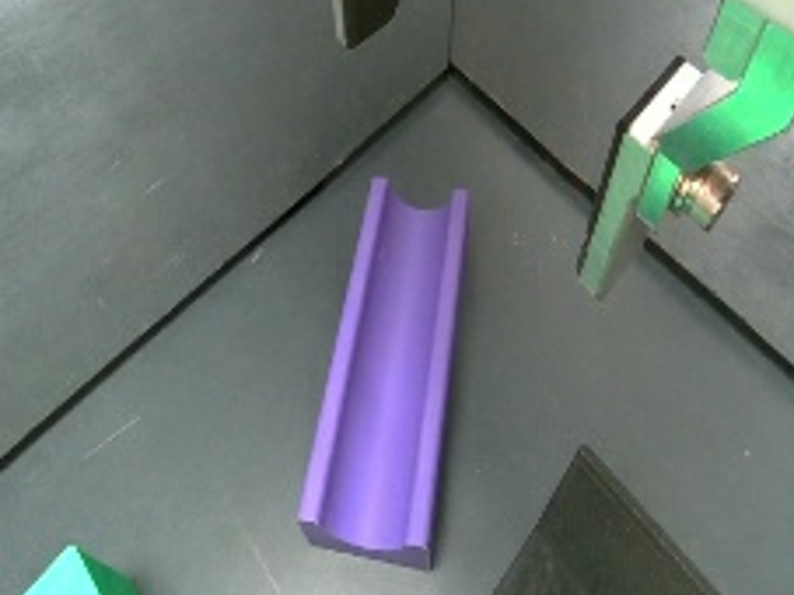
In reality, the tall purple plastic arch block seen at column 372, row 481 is 2.2 inches wide.
